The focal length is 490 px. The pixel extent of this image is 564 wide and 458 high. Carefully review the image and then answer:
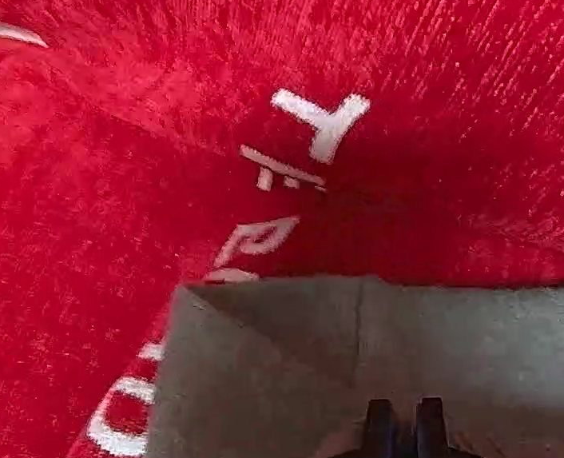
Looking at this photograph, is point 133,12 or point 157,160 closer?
point 133,12

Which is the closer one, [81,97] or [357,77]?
[357,77]

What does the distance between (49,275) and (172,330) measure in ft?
0.207

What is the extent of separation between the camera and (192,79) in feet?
0.527

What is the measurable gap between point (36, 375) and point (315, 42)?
134mm

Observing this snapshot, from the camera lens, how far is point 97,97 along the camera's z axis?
0.651ft

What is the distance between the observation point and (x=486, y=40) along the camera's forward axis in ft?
0.328

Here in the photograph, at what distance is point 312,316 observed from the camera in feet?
0.479

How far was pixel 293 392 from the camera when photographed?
0.409 ft

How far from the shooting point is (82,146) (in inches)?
7.90

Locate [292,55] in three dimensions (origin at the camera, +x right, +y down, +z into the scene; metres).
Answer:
(0.001, -0.048, 0.132)

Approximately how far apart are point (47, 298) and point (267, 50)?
0.367 feet

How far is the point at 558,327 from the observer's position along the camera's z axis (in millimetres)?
148

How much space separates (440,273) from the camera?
0.159 metres

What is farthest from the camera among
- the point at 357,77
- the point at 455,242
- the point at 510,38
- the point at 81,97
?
the point at 81,97

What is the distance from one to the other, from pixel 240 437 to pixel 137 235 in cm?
9.3

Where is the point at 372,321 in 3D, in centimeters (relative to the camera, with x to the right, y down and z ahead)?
(2.7, 2.8, 14.5)
